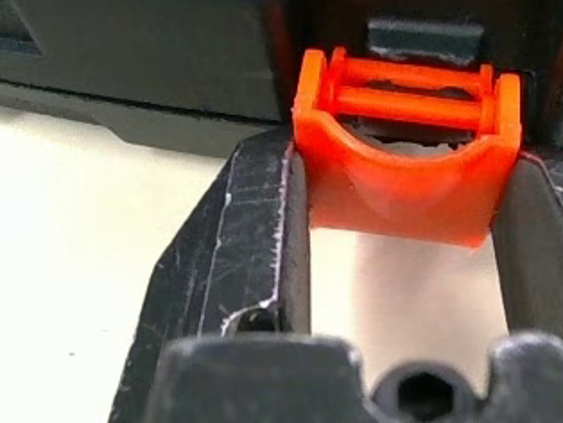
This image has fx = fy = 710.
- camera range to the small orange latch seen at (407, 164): 8.7 cm
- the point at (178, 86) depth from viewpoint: 10.4 cm
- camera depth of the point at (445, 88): 9.1 cm
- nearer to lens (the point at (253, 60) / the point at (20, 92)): the point at (253, 60)
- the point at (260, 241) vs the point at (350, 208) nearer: the point at (260, 241)
